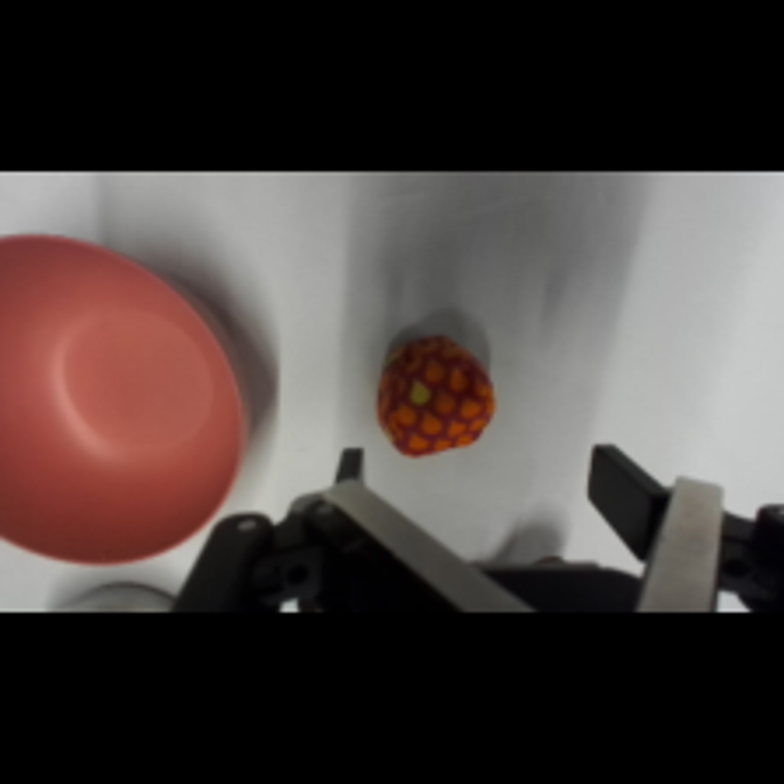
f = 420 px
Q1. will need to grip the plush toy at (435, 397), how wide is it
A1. Roughly 5.5 cm

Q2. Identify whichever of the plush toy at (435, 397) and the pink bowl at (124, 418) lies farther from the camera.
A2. The pink bowl

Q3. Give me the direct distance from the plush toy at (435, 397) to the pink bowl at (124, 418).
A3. Roughly 20.1 cm

